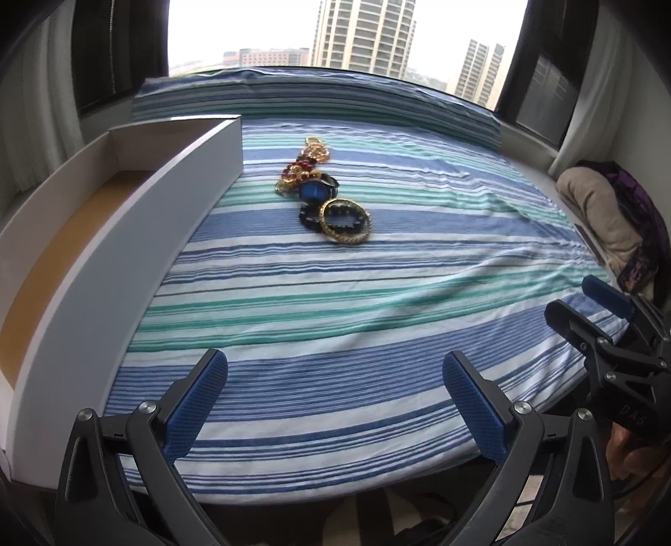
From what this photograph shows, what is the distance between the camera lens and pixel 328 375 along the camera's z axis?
20.9 centimetres

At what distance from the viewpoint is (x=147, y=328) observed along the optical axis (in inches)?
7.97

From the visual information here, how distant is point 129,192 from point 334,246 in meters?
0.37

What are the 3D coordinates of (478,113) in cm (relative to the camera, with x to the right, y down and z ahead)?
(50.4, -57.3, 66.1)

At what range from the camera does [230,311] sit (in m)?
0.23

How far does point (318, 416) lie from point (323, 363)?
0.153 feet

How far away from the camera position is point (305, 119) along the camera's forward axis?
58.5cm

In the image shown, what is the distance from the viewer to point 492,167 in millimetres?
611

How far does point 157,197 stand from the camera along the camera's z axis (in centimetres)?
19.7

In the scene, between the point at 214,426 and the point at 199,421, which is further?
the point at 214,426

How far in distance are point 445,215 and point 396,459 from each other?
1.168 feet

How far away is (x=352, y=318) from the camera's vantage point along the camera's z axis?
246mm

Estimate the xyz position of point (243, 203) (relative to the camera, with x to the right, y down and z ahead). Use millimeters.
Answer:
(-127, -104, 336)

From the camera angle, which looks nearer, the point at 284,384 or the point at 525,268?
the point at 284,384

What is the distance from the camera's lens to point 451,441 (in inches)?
7.04

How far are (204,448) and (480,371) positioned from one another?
0.27 metres

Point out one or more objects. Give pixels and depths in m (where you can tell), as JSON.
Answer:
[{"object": "raised striped ridge", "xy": [319, 97], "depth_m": 0.576}, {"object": "gold bangle", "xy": [345, 221]}, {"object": "long white box", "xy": [126, 252], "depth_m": 0.170}, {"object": "blue-faced watch", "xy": [315, 190], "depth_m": 0.328}]

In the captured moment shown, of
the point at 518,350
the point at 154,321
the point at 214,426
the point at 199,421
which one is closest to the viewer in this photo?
the point at 199,421
